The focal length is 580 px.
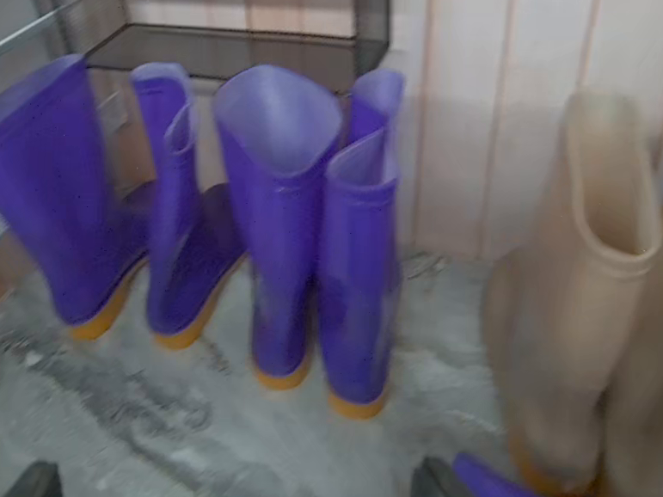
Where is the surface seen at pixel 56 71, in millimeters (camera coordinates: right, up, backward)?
(-281, 167, -535)

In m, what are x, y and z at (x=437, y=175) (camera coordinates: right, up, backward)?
(0.119, 0.084, -0.707)

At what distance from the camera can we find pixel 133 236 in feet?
2.094

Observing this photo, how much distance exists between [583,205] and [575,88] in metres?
0.251

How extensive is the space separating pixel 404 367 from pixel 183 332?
0.234 meters

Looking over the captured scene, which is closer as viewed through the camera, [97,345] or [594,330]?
[594,330]

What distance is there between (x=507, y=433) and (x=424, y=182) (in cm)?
27.5

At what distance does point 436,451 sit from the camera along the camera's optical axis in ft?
1.862

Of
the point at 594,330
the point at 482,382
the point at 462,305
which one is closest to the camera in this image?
the point at 594,330

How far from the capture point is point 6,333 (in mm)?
679

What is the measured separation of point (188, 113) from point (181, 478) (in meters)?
0.313

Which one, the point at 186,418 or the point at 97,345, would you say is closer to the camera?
the point at 186,418

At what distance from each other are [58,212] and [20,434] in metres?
0.222

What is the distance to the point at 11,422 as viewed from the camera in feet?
1.938

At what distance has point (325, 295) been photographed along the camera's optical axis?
0.495m

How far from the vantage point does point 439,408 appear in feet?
1.969

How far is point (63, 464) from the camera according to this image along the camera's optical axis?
1.832 feet

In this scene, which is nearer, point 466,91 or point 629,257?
point 629,257

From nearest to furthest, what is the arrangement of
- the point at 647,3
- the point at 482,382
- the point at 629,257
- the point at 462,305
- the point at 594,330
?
1. the point at 629,257
2. the point at 594,330
3. the point at 647,3
4. the point at 482,382
5. the point at 462,305

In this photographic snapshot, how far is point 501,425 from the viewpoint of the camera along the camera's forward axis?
58.4cm

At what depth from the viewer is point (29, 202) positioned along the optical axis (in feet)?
1.671

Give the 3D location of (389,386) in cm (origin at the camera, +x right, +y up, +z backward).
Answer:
(5.2, -12.5, -61.7)

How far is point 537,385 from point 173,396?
349mm
